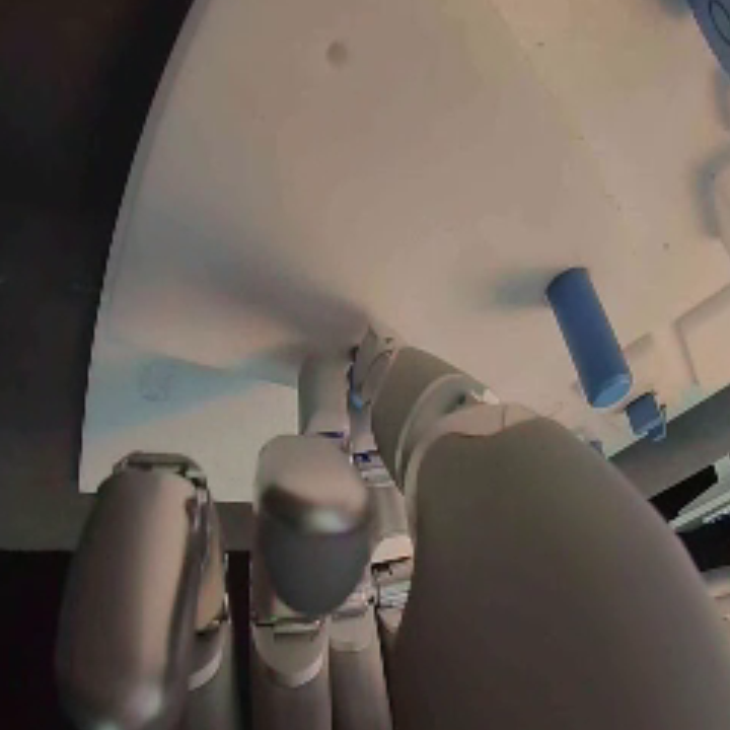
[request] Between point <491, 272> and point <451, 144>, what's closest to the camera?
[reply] point <451, 144>
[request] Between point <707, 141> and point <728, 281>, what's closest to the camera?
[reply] point <707, 141>
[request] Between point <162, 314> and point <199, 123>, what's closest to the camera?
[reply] point <199, 123>
